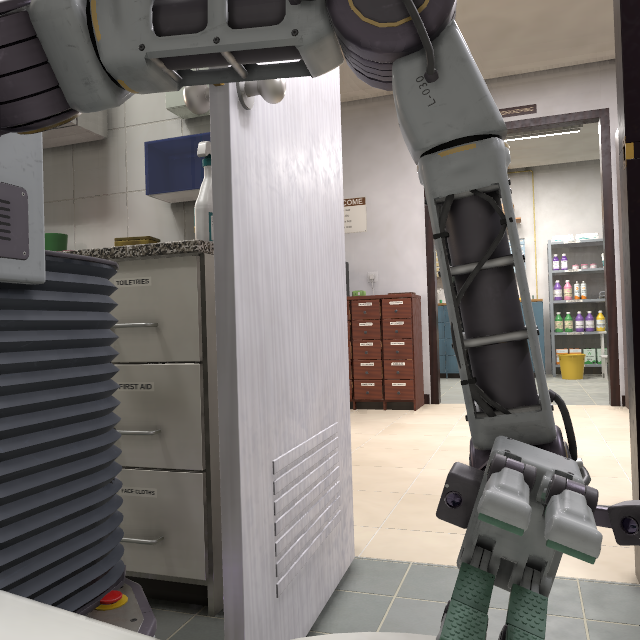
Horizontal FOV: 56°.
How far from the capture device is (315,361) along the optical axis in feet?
4.25

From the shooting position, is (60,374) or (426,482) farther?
(426,482)

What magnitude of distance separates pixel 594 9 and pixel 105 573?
4094 mm

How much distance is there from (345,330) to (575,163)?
655.4cm

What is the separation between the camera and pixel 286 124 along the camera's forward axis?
116.5 cm

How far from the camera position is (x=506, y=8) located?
11.839 ft

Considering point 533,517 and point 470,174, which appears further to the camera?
point 470,174

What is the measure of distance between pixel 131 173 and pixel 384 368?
116.75 inches

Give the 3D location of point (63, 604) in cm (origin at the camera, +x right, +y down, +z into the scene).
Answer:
(-31.9, 35.3, 75.0)

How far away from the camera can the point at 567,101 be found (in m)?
4.45

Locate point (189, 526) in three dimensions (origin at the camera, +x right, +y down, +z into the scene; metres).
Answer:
(-0.284, 0.450, 1.316)

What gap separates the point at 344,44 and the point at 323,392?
0.93 m

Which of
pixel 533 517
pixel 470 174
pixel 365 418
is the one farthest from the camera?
pixel 365 418

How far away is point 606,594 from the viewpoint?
1.36 m

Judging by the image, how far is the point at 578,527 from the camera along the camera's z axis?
0.26 meters

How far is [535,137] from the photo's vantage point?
595.2cm

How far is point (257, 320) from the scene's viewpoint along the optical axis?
991mm

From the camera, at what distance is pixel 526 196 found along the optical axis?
7285 millimetres

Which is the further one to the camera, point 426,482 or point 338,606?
point 426,482

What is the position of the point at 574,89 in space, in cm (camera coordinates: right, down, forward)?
(186.9, -169.2, 443.2)

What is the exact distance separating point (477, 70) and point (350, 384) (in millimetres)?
4149

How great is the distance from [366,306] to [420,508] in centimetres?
258.5

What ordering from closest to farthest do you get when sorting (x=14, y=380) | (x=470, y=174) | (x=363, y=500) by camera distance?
(x=470, y=174), (x=14, y=380), (x=363, y=500)
